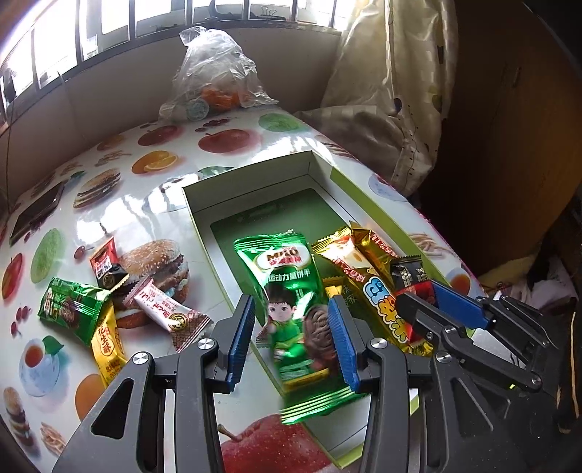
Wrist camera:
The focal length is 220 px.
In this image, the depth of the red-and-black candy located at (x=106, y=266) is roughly 15.4cm.
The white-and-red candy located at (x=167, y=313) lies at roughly 13.6cm from the camera.
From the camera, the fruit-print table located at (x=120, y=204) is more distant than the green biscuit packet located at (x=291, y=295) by 9.0cm.
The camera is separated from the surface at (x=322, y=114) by 54.5cm.
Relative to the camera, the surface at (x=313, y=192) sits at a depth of 24.5cm.
